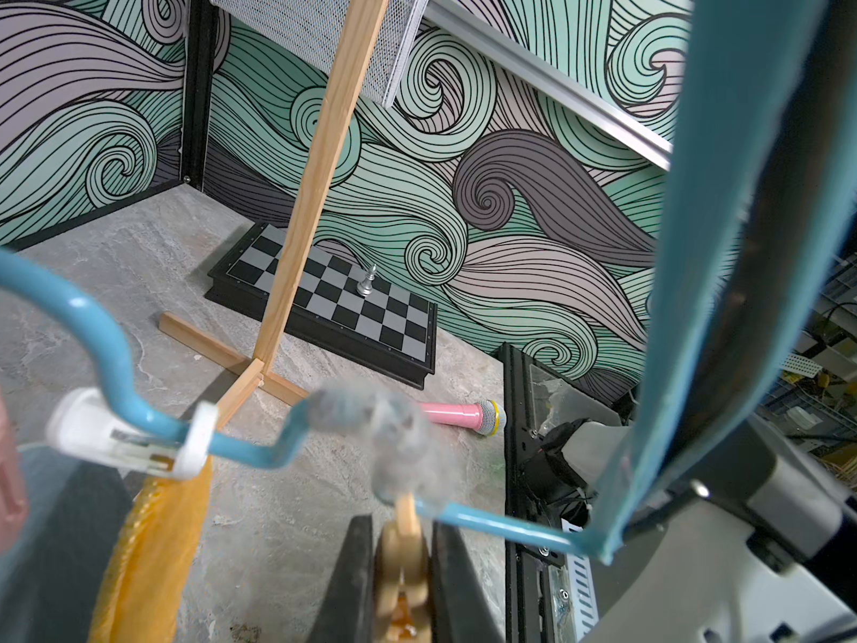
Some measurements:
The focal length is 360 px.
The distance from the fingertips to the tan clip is 2.1 cm.
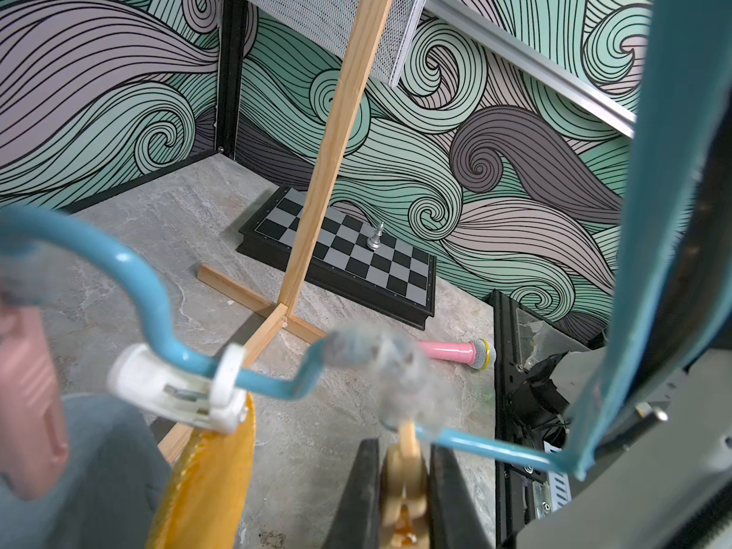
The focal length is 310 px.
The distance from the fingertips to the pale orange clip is 2.1 cm.
